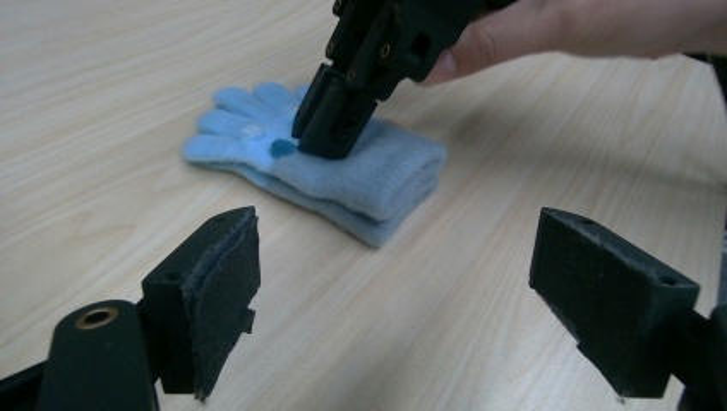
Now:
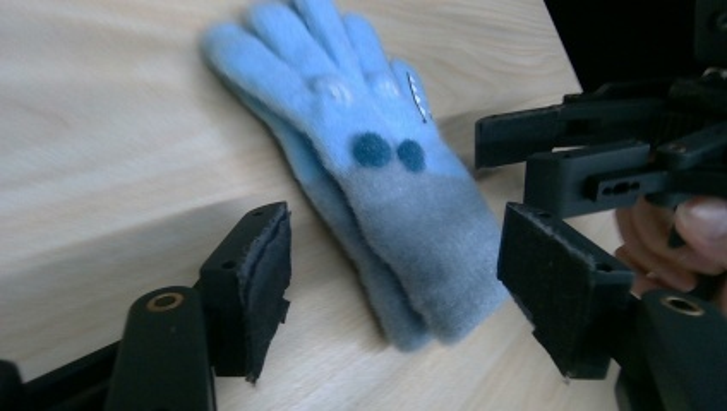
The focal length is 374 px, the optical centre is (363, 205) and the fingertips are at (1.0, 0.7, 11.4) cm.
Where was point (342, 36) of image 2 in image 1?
[251, 101]
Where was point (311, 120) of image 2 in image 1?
[241, 153]
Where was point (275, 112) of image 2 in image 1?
[224, 161]
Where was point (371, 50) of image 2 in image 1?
[277, 95]
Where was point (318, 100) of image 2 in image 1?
[241, 141]
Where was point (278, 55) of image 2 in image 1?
[216, 134]
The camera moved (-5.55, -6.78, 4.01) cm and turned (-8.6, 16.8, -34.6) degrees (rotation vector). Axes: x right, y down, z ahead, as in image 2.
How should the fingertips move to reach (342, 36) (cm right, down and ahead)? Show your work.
In image 1: (251, 101)
Lens distortion: small
With the camera's turn undone = (251, 101) rotated by (8.6, -16.8, 34.6) degrees = (229, -67)
Disparity in x = 229 − 342 = -113 px
Pixels from centre = 229 − 363 = -134 px
Depth = (focal length × move right − pixels from centre × move ahead) / disparity = (374 × (-5.55) − (-134) × 4.01) / (-113) = (-2075.7 − (-537.34)) / (-113) = -1538.36 / (-113) = 13.6 cm
Right of the camera = (x − centre x) × depth / focal length = (342 − 363) × 13.6 / 374 = -0.8 cm
Down from the camera = (y − centre y) × depth / focal length = (36 − 205) × 13.6 / 374 = -6.1 cm
From the fingertips = (right, down, depth) − fingertips = (-0.8, -6.1, 13.6) − (1.0, 0.7, 11.4) = (-1.8, -6.8, 2.2) cm
Between the fingers? no
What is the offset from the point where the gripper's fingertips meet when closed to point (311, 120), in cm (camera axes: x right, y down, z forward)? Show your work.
In image 1: (241, 153)
Lens distortion: small
With the camera's turn undone = (241, 153) rotated by (8.6, -16.8, 34.6) degrees = (183, -23)
Disparity in y = -23 − 120 = -143 px
Pixels from centre = -23 − 205 = -228 px
Depth = (focal length × move down − pixels from centre × move ahead) / disparity = (374 × (-6.78) − (-228) × 4.01) / (-143) = (-2535.72 − (-914.28)) / (-143) = -1621.44 / (-143) = 11.3 cm
Right of the camera = (x − centre x) × depth / focal length = (311 − 363) × 11.3 / 374 = -1.6 cm
Down from the camera = (y − centre y) × depth / focal length = (120 − 205) × 11.3 / 374 = -2.6 cm
From the fingertips = (right, down, depth) − fingertips = (-1.6, -2.6, 11.3) − (1.0, 0.7, 11.4) = (-2.6, -3.3, -0.1) cm
Between the fingers? no
